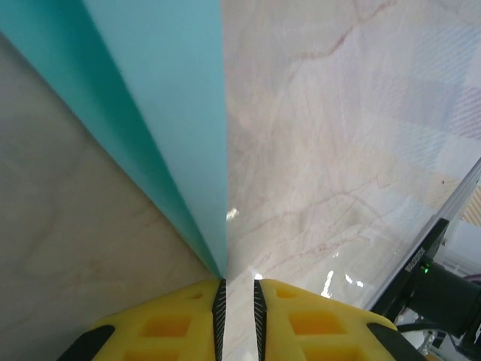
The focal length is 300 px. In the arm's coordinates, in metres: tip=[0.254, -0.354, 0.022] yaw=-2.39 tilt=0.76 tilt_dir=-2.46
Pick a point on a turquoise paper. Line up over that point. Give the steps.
Turquoise paper: at (54, 33)
Going straight down, the gripper lands at: (228, 284)
Gap right in the image ≈ -0.032 m
Gap up in the image ≈ 0.075 m
Image right, in the arm's axes = (cos(yaw), sin(yaw)) = (cos(-2.39), sin(-2.39)) = (-0.731, -0.683)
Image up, in the arm's axes = (-sin(yaw), cos(yaw)) = (0.683, -0.731)
Move = gap right · image right + gap up · image up = -0.032 · (-0.731, -0.683) + 0.075 · (0.683, -0.731) = (0.075, -0.033) m
Goal = tip + move = (0.254, -0.354) + (0.075, -0.033) = (0.329, -0.387) m
Distance to move = √(0.075² + (-0.033)²) = 0.082 m
Lined up to begin with (within 0.02 m)? 0.082 ≥ 0.02, so no
